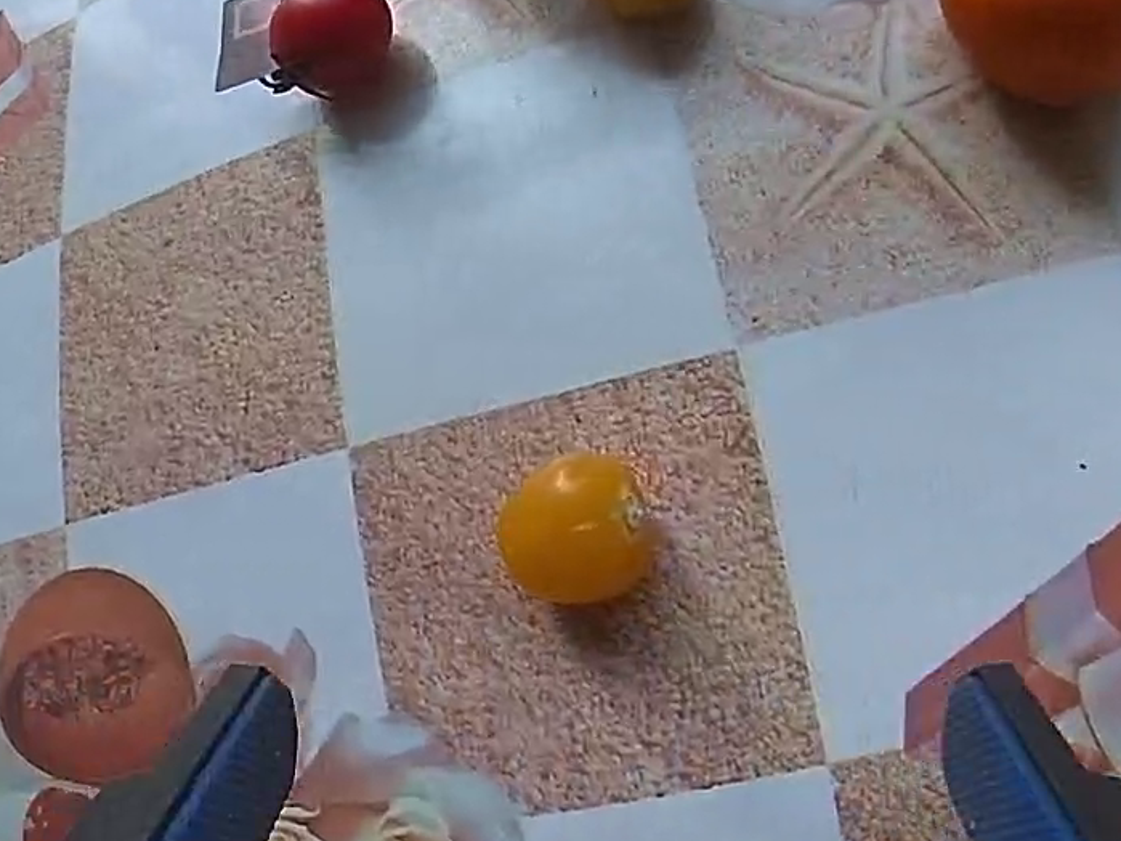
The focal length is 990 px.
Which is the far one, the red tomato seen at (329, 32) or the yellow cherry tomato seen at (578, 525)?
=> the red tomato
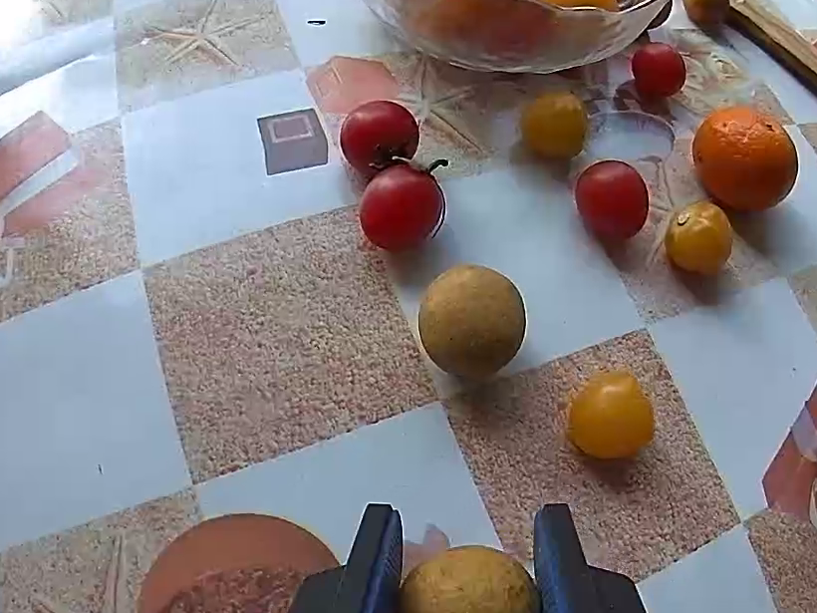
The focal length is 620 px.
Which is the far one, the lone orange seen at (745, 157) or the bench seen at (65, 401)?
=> the lone orange
